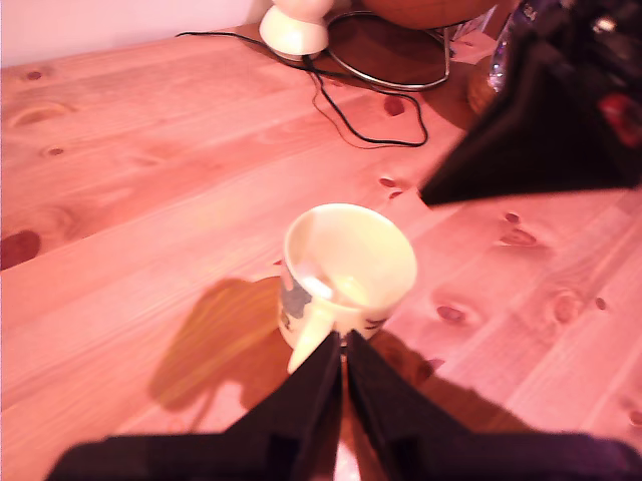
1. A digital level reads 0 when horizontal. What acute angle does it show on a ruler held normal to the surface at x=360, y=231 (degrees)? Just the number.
7
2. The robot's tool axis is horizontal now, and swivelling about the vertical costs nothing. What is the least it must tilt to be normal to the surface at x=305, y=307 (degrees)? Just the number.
1
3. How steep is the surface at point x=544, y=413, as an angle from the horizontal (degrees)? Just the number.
0
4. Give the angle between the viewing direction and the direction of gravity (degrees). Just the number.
41
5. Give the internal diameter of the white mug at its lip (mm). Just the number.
77
